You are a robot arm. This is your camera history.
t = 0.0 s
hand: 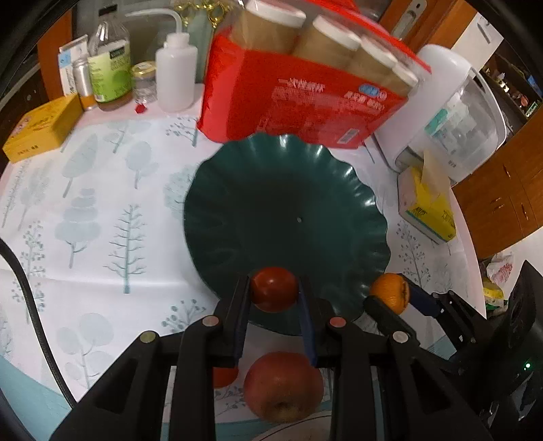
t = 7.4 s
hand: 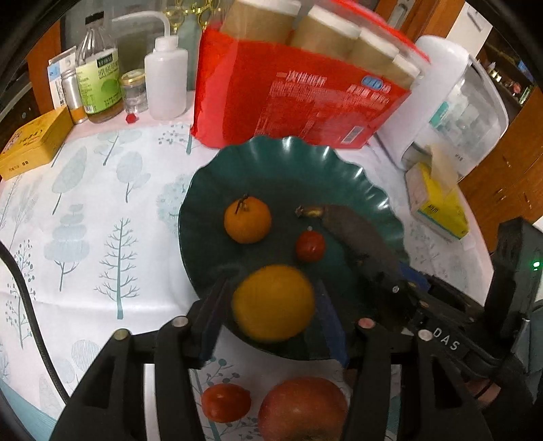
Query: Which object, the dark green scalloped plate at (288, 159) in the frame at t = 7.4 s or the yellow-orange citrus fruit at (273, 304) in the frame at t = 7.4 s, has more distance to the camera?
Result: Farther: the dark green scalloped plate
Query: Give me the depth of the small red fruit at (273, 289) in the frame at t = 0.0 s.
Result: That's 10.8 cm.
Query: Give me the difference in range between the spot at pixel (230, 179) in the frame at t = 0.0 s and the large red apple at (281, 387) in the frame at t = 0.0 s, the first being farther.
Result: 11.2 cm.
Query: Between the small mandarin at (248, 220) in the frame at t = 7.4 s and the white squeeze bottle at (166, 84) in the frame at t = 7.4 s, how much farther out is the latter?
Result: The gap is 3.9 cm.
